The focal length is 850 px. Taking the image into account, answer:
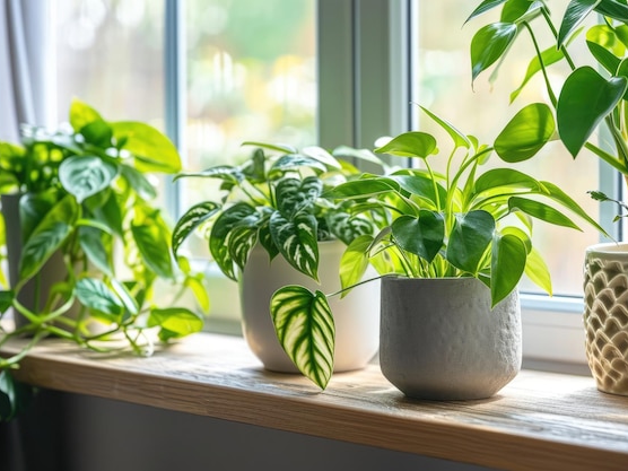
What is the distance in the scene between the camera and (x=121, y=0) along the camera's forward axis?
1661 mm

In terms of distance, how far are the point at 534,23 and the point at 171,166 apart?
58 centimetres

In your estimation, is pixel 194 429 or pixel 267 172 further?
pixel 194 429

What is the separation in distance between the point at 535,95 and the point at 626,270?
1.16 feet

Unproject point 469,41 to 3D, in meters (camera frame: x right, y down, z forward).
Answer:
(0.22, -0.27, 1.19)

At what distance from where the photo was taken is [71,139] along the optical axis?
50.6 inches

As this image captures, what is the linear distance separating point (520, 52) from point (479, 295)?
0.43 m

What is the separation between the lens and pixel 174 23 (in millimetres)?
1567

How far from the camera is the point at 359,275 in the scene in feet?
3.22

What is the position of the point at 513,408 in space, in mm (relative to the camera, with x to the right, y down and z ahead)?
(204, 177, 864)

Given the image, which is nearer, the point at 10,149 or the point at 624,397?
the point at 624,397

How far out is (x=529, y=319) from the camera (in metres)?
1.12

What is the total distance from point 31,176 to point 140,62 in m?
0.41

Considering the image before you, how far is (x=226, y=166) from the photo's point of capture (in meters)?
1.08

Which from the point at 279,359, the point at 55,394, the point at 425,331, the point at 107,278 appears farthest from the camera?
the point at 55,394

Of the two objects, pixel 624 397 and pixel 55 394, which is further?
pixel 55 394

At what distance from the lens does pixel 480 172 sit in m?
1.19

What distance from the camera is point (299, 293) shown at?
2.94 feet

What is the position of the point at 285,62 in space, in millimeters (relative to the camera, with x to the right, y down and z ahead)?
(-48, -288, 1414)

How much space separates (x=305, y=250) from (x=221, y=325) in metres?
0.56

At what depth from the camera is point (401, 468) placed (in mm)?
1116

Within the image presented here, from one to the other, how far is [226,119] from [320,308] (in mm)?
692

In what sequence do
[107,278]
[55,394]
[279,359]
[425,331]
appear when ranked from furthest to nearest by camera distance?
[55,394] → [107,278] → [279,359] → [425,331]
